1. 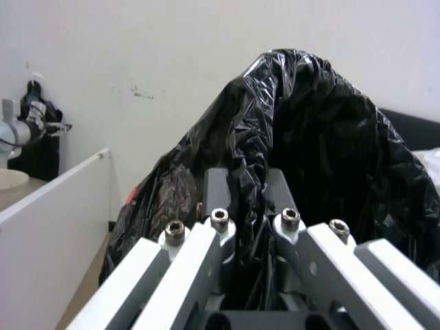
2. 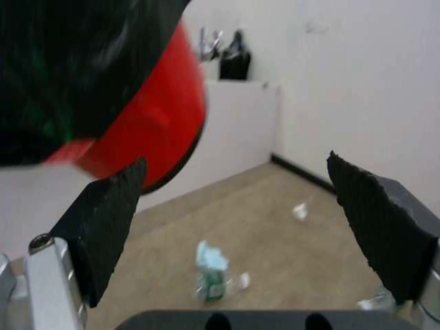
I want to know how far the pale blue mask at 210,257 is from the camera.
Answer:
764 mm
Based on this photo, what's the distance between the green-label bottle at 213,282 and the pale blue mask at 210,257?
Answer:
142 mm
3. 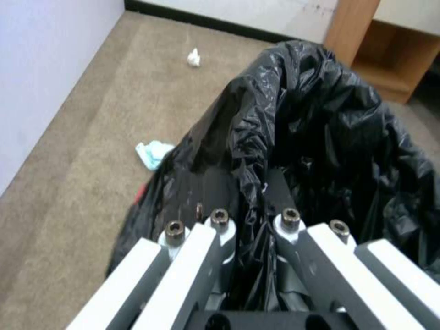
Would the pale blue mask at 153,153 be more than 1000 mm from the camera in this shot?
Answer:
no
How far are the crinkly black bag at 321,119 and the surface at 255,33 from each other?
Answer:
1281 mm
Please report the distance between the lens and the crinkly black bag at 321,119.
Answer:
188 mm
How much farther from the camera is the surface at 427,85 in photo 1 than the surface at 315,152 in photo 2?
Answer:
221 mm
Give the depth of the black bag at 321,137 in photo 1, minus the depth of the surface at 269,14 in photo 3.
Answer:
-1083 mm
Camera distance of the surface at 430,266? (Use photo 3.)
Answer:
167 mm
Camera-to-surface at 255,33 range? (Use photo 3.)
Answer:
1336 mm
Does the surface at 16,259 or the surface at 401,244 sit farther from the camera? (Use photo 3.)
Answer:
the surface at 16,259
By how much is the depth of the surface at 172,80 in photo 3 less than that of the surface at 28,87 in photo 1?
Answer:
226 mm
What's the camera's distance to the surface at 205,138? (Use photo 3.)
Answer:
148 mm
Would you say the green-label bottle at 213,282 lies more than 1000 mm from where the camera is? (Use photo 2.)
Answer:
no
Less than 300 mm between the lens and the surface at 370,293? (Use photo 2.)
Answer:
no
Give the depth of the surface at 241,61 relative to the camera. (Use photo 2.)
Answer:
1587 mm
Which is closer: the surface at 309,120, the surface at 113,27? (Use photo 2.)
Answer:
the surface at 113,27
